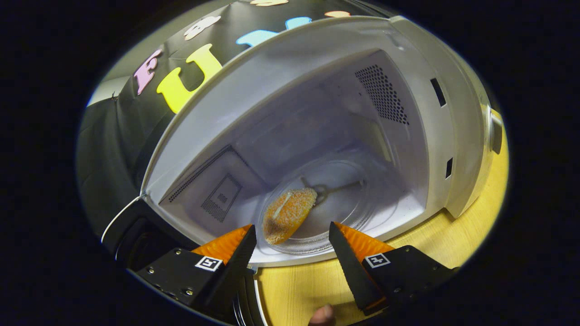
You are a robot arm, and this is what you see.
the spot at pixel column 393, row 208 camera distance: 14.1 cm
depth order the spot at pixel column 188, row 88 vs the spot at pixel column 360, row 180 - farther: the spot at pixel column 188, row 88
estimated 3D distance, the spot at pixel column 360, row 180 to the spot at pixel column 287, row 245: 16.6 cm
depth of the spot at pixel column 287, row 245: 18.6 cm
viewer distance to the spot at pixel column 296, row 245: 18.0 cm
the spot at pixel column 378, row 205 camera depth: 16.0 cm
